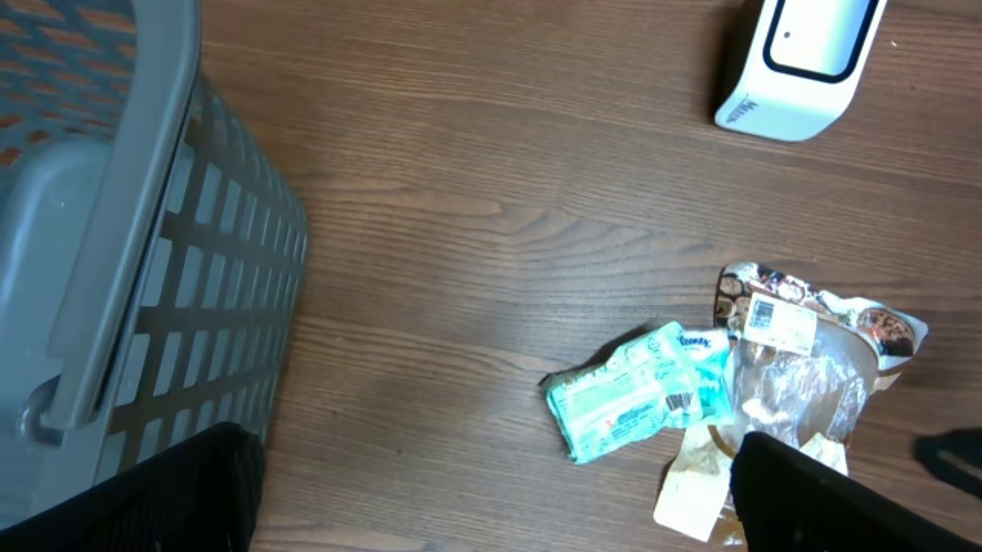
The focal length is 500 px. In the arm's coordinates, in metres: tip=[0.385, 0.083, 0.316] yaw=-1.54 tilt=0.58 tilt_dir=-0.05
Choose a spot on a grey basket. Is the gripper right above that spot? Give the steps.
Grey basket: at (140, 230)
Where the gripper would land: (472, 363)
Error right in the image: about -0.101 m
Error up in the image: about 0.052 m
Image right, in the arm's axes = (cos(yaw), sin(yaw)) = (cos(-1.54), sin(-1.54)) = (0.031, -1.000)
Image up, in the arm's axes = (-sin(yaw), cos(yaw)) = (1.000, 0.031)
Move = error right * image right + error up * image up = -0.101 * (0.031, -1.000) + 0.052 * (1.000, 0.031) = (0.049, 0.103) m
Target = tip + move = (0.385, 0.083) + (0.049, 0.103) = (0.434, 0.186) m
Length of the move = sqrt(0.049^2 + 0.103^2) = 0.114 m
Lined up (within 0.02 m)? 0.114 >= 0.02, so no
